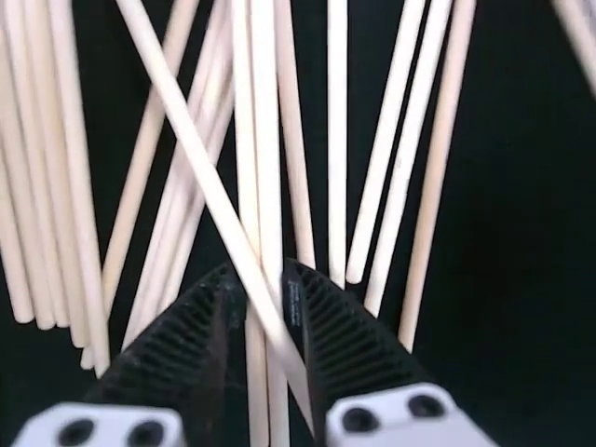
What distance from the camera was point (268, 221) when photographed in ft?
0.415

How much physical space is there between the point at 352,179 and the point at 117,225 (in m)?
0.077

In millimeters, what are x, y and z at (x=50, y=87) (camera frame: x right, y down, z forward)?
(-74, -39, 121)

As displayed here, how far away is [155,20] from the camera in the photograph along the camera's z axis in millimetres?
121

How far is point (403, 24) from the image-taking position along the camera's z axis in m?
0.129

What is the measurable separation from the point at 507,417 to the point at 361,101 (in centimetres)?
14.2

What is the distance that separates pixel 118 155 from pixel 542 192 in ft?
0.470

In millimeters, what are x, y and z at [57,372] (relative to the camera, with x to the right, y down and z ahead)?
(-87, 51, 146)

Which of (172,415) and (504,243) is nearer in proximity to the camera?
(172,415)

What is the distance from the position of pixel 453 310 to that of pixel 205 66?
12.0 centimetres

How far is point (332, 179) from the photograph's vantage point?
139 mm

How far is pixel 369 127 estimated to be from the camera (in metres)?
0.136

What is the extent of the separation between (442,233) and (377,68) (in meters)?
0.060

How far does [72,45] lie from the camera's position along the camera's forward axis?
4.71 inches

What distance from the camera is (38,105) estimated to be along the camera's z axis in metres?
0.122

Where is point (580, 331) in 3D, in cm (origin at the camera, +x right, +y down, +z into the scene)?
(10.9, 4.3, 16.7)

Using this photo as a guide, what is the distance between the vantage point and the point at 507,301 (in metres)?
0.159

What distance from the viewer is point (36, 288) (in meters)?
0.136

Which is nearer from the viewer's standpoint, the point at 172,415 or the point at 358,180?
the point at 172,415

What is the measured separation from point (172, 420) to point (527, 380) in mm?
151
